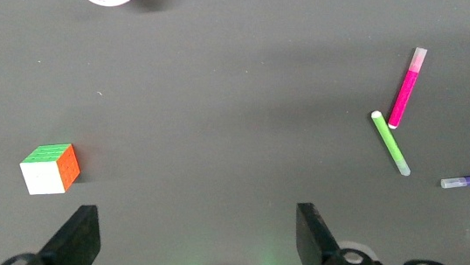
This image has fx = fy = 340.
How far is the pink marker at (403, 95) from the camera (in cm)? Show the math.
Physical size: about 13.1 cm
Opposite edges: (391, 128), (422, 48)
Apparent size = sqrt((422 - 391)^2 + (128 - 48)^2) = 86 px
Distance = focal length * physical size / apparent size = 340 * 13.1 / 86 = 51.8 cm
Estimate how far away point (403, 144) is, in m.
0.562
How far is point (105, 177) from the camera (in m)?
0.608
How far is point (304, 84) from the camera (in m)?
0.532
